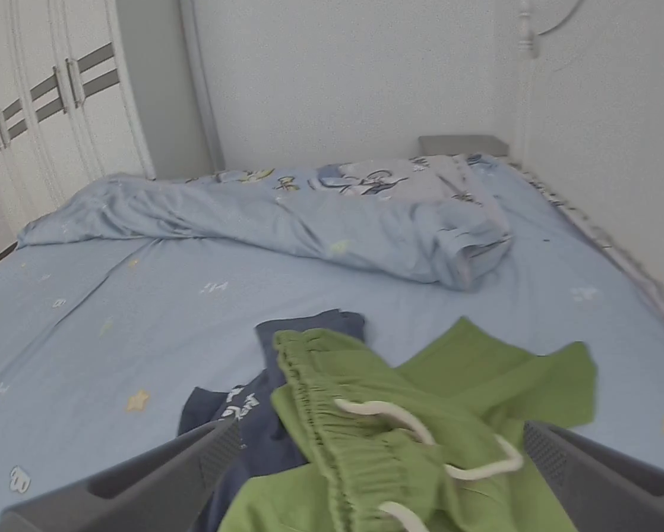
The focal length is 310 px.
**i need the depth for the spot at (632, 438)
(Unit: meters) Round it.**
0.19 meters

**Depth of the spot at (574, 139) from the viewer, in meters? Round it.**
0.59 meters

**Seen from the camera, which is farther off, the spot at (551, 189) or the spot at (93, 242)?**
The spot at (93, 242)

**Find the distance between the spot at (467, 174) and the camera. (Unit: meters) Round it.**
0.81 meters

**i need the depth for the spot at (375, 494)
(Unit: meters) Round it.**
0.12 meters

**From this vantage point, how far off is the spot at (629, 123), in meters? Round it.**
0.39 meters

